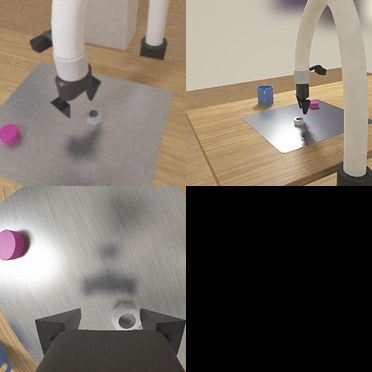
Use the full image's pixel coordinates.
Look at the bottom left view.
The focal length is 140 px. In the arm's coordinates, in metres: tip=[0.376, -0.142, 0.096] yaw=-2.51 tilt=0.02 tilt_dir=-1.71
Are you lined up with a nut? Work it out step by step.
Nut: pixel (122, 310)
Going straight down, the gripper lands at: (110, 301)
Error right in the image ≈ 0.017 m
Error up in the image ≈ -0.007 m
Image right, in the arm's axes = (cos(yaw), sin(yaw)) = (cos(-2.51), sin(-2.51)) = (-0.807, -0.590)
Image up, in the arm's axes = (-sin(yaw), cos(yaw)) = (0.590, -0.807)
Move = error right · image right + error up · image up = 0.017 · (-0.807, -0.590) + (-0.007) · (0.590, -0.807) = (-0.018, -0.004) m
Goal = tip + move = (0.376, -0.142) + (-0.018, -0.004) = (0.358, -0.146) m
Length of the move = √((-0.018)² + (-0.004)²) = 0.018 m
Lined up (within 0.02 m)? 0.018 < 0.02, so yes
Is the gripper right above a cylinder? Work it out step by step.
Cylinder: pixel (9, 245)
Going straight down, the gripper lands at: (110, 301)
Error right in the image ≈ -0.149 m
Error up in the image ≈ 0.087 m
Image right, in the arm's axes = (cos(yaw), sin(yaw)) = (cos(-2.51), sin(-2.51)) = (-0.807, -0.590)
Image up, in the arm's axes = (-sin(yaw), cos(yaw)) = (0.590, -0.807)
Move = error right · image right + error up · image up = -0.149 · (-0.807, -0.590) + 0.087 · (0.590, -0.807) = (0.172, 0.018) m
Goal = tip + move = (0.376, -0.142) + (0.172, 0.018) = (0.548, -0.124) m
Length of the move = √(0.172² + 0.018²) = 0.173 m
Lined up (within 0.02 m)? 0.173 ≥ 0.02, so no
